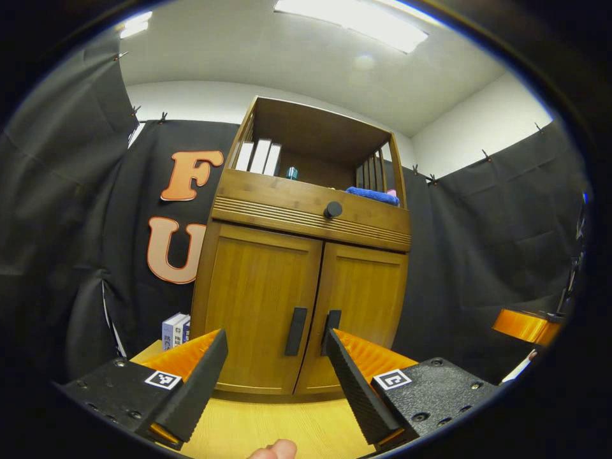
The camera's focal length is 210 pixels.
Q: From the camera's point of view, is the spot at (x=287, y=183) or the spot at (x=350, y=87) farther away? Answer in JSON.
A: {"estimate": "spot at (x=350, y=87)"}
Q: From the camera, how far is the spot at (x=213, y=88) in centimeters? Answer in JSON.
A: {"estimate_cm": 154.2}
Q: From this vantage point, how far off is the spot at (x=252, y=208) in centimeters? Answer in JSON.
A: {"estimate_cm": 48.7}
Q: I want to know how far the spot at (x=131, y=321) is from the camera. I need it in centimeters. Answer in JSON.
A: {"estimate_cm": 68.3}
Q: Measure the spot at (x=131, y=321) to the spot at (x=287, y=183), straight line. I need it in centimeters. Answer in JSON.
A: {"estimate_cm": 112.8}
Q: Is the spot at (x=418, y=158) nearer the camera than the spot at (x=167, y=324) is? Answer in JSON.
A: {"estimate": false}
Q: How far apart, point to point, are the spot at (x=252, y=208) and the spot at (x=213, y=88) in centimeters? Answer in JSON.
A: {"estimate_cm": 215.4}
